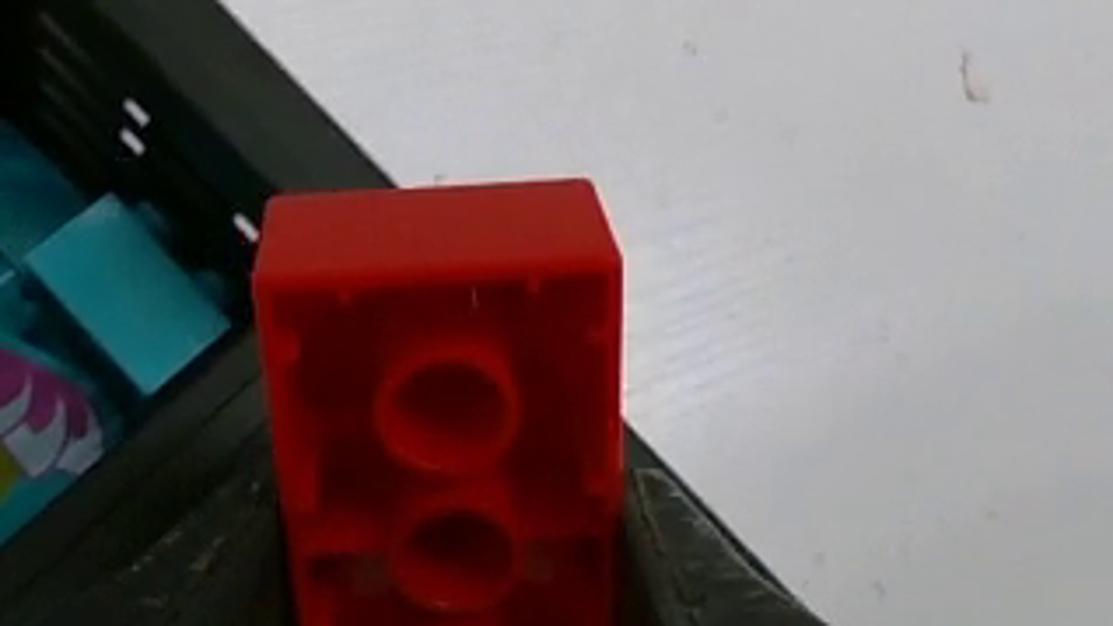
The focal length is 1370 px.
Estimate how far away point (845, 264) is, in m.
0.380
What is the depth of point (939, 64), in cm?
40.8
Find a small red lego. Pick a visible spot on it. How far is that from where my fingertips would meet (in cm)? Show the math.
Where the fingertips would meet: pixel (453, 497), depth ≈ 14.9 cm
Small red lego: pixel (439, 326), depth ≈ 12.1 cm
Ahead = object depth - fingertip depth = 12.1 - 14.9 = -2.8 cm
Right of the fingertips ≈ 0.0 cm
Down from the fingertips ≈ -1.8 cm
Total distance = √(ahead² + right² + down²) = √((-2.8)² + 0.0² + (-1.8)²) = 3.3 cm
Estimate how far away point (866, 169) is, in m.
0.391
